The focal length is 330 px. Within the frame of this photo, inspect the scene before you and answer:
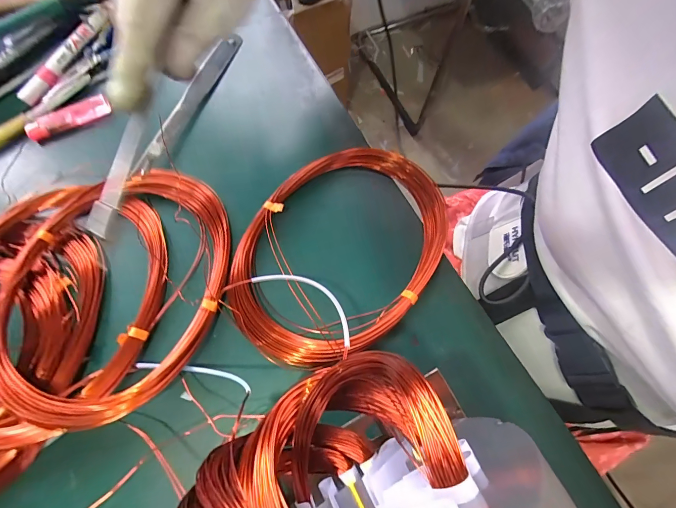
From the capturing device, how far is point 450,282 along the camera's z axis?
0.29 m

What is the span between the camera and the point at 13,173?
33.1 cm

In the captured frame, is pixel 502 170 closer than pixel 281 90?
No

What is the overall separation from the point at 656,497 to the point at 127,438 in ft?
4.46

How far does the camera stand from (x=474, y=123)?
4.727 feet

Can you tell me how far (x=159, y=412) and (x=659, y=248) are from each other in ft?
1.15

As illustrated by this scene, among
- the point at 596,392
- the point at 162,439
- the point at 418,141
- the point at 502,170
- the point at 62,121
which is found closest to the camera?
the point at 162,439

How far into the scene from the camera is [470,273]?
378mm

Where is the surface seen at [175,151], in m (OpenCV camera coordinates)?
(-0.159, -0.101, 0.325)

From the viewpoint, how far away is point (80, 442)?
24.1 cm

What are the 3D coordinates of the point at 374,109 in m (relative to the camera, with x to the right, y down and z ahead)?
(0.142, -0.565, 1.298)

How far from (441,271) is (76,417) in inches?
11.49

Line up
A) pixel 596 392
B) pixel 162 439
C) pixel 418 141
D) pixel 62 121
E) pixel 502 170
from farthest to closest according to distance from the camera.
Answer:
pixel 418 141 > pixel 502 170 > pixel 62 121 > pixel 596 392 > pixel 162 439

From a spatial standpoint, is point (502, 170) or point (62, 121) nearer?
point (62, 121)

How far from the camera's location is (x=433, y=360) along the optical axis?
26.8cm

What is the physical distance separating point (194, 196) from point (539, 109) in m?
1.63

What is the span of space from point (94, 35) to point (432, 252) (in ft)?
1.38

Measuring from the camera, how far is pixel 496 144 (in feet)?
4.73

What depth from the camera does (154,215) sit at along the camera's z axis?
11.83 inches

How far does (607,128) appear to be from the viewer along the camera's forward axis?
0.668 feet

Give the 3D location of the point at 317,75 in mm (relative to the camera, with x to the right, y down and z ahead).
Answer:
(-23, -199, 369)

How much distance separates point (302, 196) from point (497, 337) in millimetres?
208
